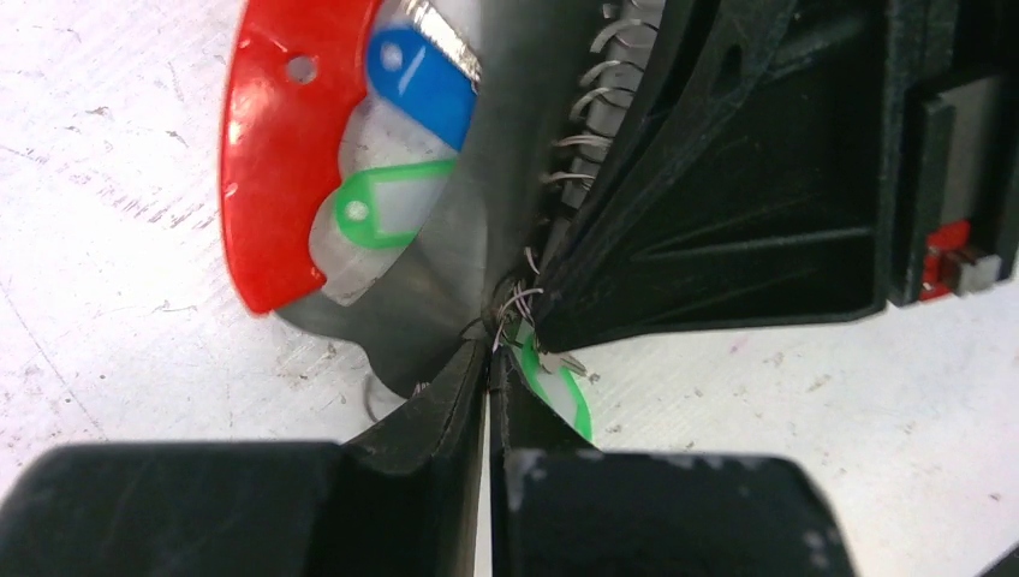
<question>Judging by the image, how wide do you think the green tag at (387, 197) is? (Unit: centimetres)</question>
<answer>2.8 centimetres wide.</answer>
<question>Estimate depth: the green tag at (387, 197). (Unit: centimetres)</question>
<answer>About 14.7 centimetres.</answer>
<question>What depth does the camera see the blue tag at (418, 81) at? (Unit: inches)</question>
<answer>About 5.4 inches.</answer>
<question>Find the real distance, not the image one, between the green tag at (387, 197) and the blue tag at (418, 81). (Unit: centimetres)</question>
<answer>It's about 3.2 centimetres.</answer>
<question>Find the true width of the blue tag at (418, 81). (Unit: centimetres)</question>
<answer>The blue tag at (418, 81): about 1.7 centimetres.</answer>
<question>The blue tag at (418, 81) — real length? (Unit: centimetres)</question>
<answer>Around 3.1 centimetres, longest side.</answer>
